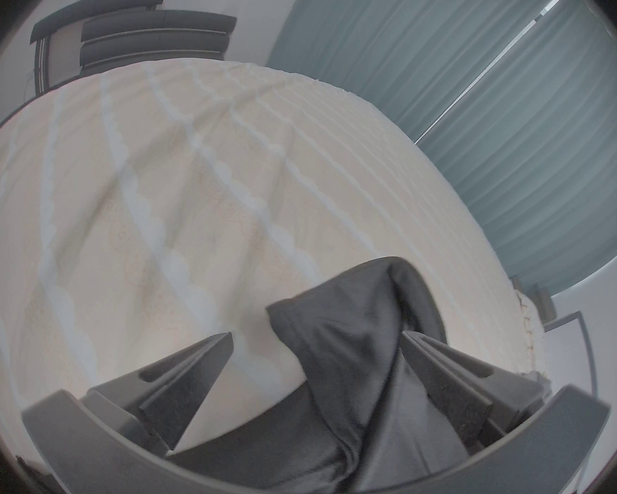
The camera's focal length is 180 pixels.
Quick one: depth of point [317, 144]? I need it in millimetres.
I'd say 241mm.
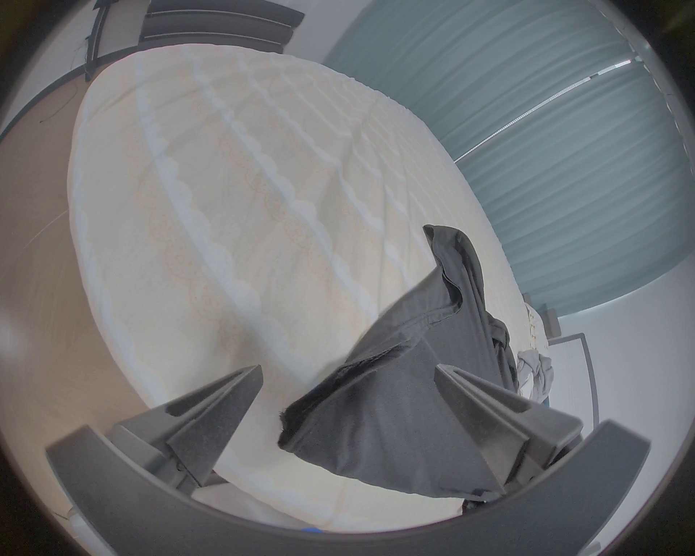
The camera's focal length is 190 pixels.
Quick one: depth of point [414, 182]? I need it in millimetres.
I'd say 324mm.
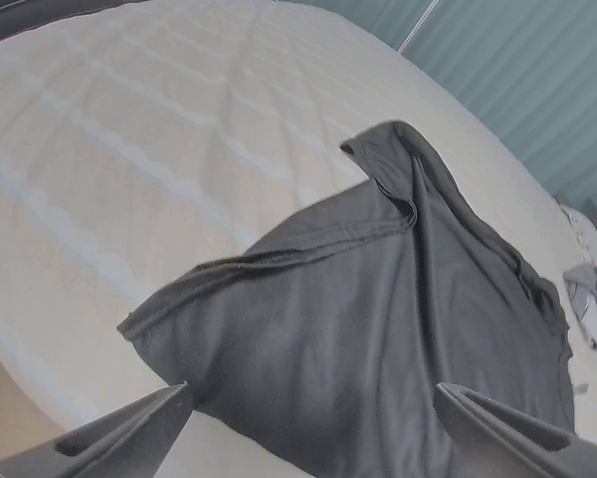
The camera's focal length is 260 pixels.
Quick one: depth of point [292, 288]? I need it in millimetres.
I'd say 176mm.
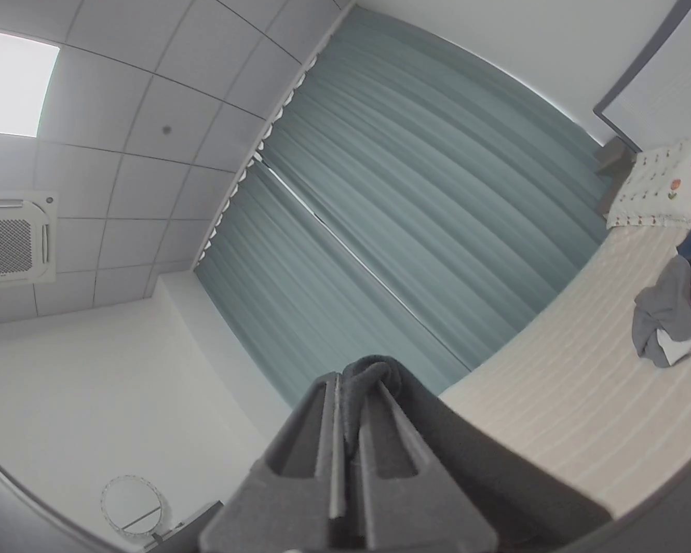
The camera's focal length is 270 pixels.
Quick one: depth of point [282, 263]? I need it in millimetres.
I'd say 2368mm.
